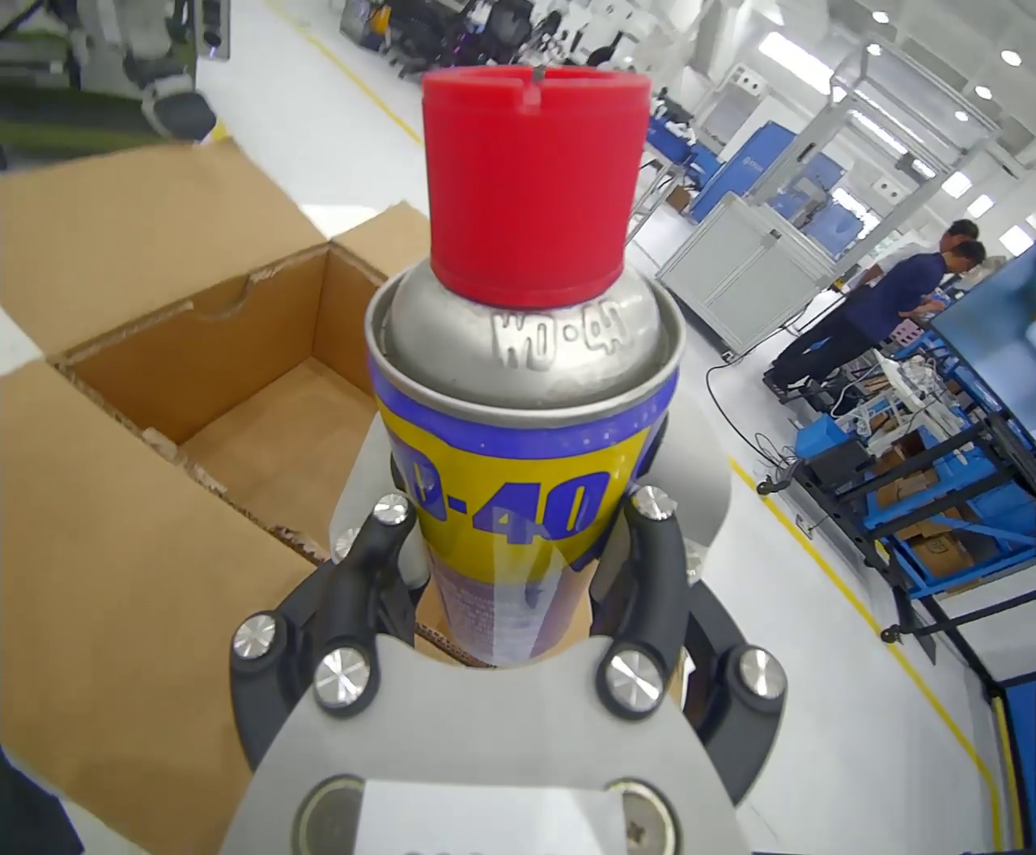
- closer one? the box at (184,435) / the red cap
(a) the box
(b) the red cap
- (b)
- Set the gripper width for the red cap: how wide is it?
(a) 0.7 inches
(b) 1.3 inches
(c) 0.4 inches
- (b)
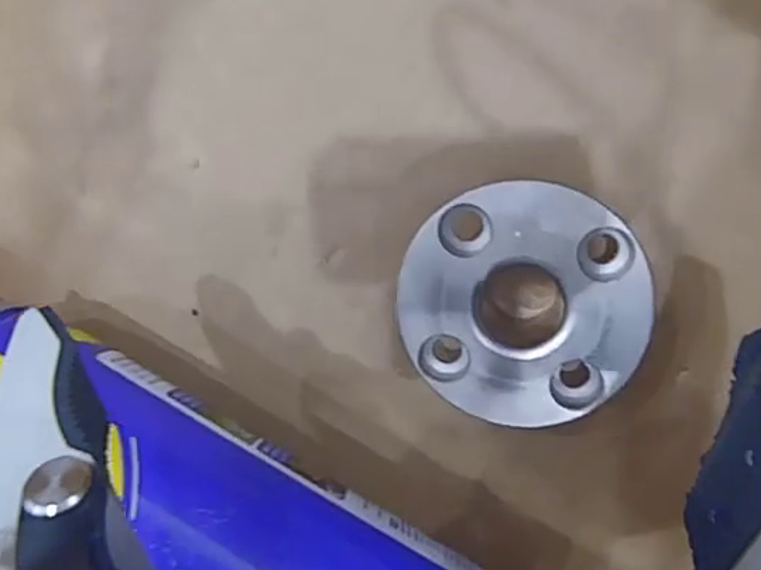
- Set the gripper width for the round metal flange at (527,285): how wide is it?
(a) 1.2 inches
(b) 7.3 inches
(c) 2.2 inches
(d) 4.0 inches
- (c)
